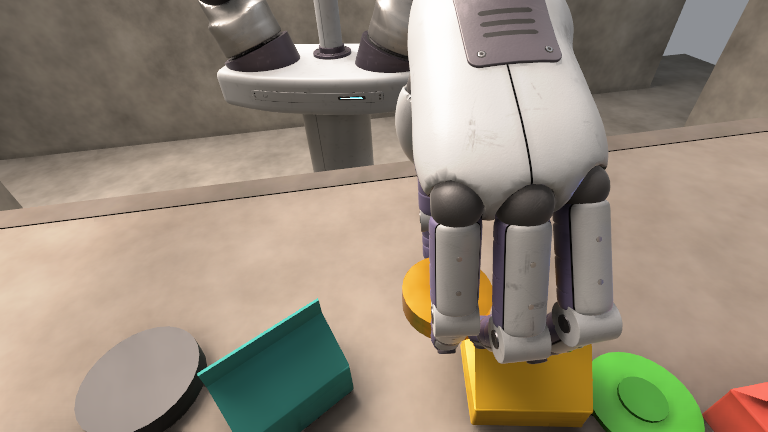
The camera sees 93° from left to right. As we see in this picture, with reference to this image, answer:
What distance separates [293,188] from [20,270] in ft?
1.022

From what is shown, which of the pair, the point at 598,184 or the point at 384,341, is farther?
the point at 384,341

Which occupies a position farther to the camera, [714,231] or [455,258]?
[714,231]

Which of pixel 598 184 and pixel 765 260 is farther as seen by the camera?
pixel 765 260

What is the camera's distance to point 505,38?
13.1 cm

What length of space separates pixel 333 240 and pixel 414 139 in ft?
0.985

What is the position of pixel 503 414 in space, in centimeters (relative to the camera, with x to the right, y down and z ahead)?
(8.2, 13.7, 25.3)

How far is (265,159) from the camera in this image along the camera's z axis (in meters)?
2.106

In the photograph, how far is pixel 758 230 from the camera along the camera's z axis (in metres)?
0.405

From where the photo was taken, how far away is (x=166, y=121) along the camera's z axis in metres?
2.251

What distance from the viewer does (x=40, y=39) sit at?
6.202 ft

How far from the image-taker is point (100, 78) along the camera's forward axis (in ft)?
6.714

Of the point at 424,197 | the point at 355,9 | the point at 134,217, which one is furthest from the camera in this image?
the point at 355,9

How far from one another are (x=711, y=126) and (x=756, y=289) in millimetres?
362

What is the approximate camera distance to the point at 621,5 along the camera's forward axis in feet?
7.370

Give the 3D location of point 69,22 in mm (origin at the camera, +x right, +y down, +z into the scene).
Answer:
(-1597, -983, 1865)

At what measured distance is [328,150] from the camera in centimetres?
90.5

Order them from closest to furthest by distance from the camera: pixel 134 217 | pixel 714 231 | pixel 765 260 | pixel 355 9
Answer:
pixel 765 260, pixel 714 231, pixel 134 217, pixel 355 9

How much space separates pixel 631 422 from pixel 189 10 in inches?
93.41

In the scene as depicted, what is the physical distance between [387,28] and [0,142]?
2710 millimetres

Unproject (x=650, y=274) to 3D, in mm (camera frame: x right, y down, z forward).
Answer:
(265, 58, 365)

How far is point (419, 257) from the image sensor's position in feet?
1.300

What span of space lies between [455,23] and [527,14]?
26mm
